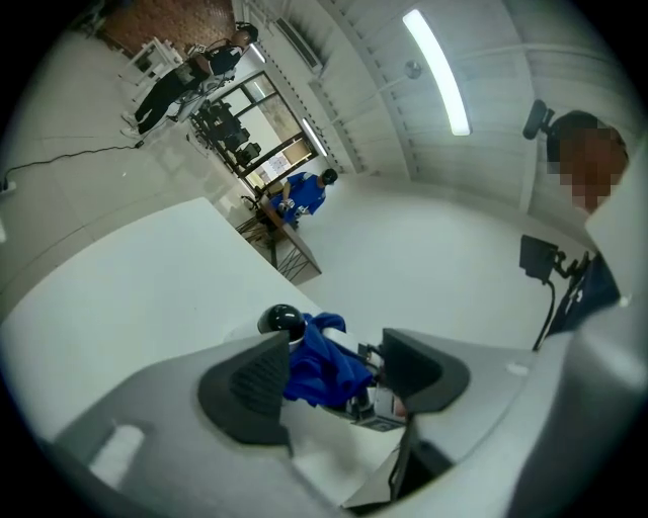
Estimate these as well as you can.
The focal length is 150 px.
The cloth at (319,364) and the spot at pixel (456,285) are 122 centimeters apart.
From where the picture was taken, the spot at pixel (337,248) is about 188 centimeters away.
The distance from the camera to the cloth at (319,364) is 15 centimeters.
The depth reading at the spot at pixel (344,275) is 153 centimeters.
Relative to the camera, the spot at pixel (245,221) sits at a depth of 259 centimeters.
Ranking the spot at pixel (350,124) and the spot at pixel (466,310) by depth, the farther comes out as the spot at pixel (350,124).
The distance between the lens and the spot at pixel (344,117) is 251 centimeters.
